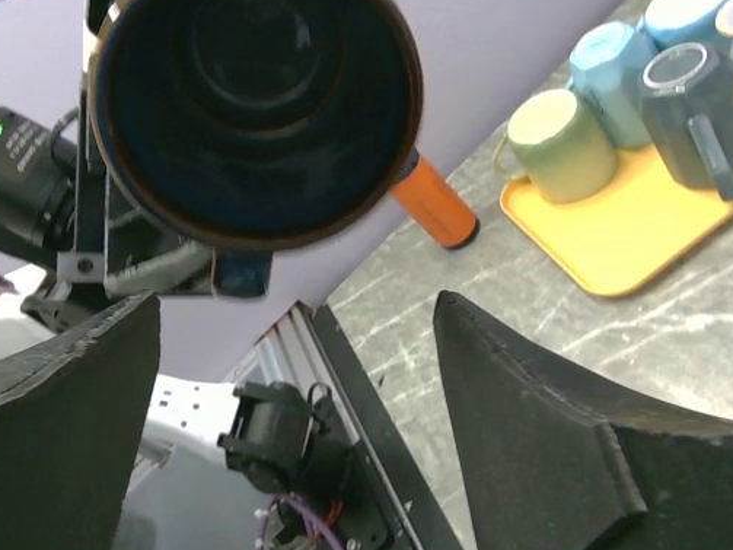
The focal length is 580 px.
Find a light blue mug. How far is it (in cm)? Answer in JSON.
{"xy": [608, 60], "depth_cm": 53.1}
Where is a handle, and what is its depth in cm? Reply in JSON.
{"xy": [729, 186], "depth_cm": 45.2}
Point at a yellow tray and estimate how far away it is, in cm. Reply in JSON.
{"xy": [618, 237], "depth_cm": 53.8}
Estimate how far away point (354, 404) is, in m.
0.651
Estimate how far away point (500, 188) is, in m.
0.697
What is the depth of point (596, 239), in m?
0.553
